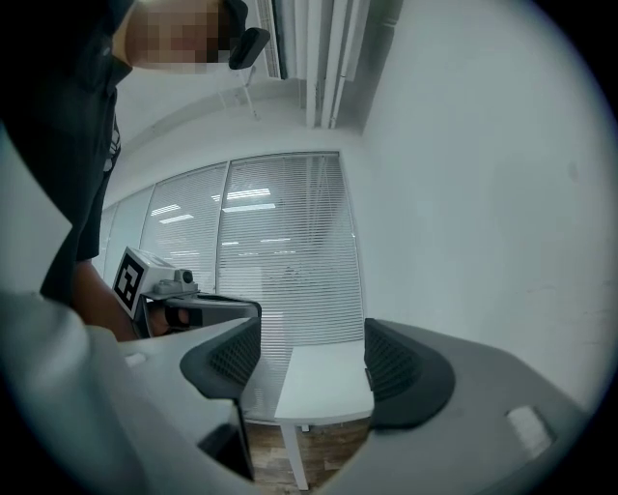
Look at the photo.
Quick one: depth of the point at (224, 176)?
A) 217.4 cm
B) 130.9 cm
B)
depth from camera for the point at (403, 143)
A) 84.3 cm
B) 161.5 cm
A)
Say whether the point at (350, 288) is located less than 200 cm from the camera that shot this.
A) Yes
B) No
A)
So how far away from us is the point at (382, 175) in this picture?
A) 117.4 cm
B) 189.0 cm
A)
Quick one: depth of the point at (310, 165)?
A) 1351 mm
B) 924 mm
A)
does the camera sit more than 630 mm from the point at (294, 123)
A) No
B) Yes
B)
